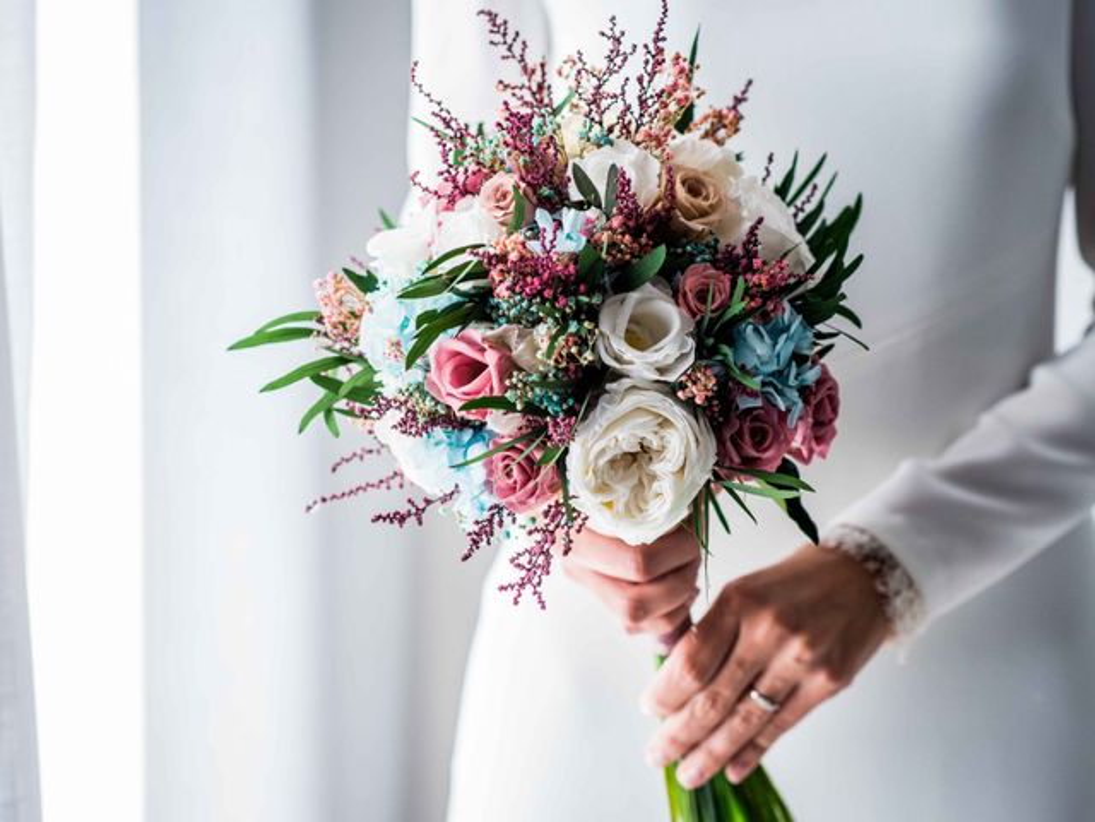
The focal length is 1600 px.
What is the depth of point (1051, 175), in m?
0.984
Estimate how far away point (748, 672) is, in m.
0.902
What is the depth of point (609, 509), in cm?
77.8
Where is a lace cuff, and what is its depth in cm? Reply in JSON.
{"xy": [881, 574], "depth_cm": 92.9}
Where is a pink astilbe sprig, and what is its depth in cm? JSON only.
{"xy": [450, 151], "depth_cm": 82.7}
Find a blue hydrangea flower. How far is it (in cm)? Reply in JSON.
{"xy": [777, 360], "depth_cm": 77.6}
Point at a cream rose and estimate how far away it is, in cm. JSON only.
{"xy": [639, 463], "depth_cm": 77.3}
